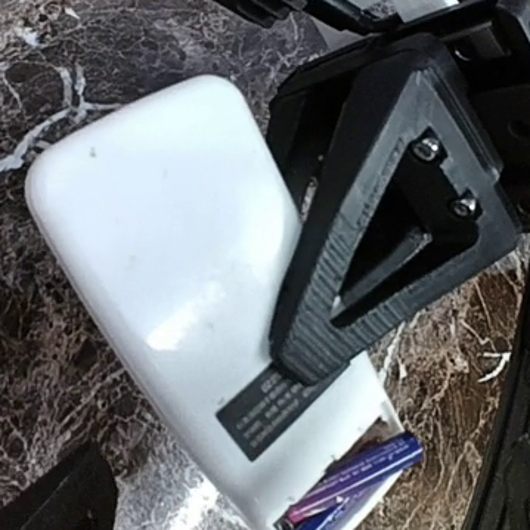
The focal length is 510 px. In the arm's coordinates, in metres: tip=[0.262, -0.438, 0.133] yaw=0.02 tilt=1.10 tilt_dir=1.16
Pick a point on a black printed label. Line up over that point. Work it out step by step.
Black printed label: at (269, 406)
Where the gripper would land: (253, 471)
Offset right in the picture: about 0.000 m
Offset up in the picture: about 0.016 m
Picture right, in the arm's axes = (cos(yaw), sin(yaw)) = (cos(0.02), sin(0.02)) = (1.000, 0.020)
Picture up, in the arm's axes = (-sin(yaw), cos(yaw)) = (-0.020, 1.000)
Move = offset right * picture right + offset up * picture up = 0.000 * (1.000, 0.020) + 0.016 * (-0.020, 1.000) = (0.000, 0.016) m
Goal = tip + move = (0.262, -0.438) + (0.000, 0.016) = (0.262, -0.422) m
Distance to move = sqrt(0.000^2 + 0.016^2) = 0.016 m
Lined up already (within 0.02 m)? 0.016 < 0.02, so yes
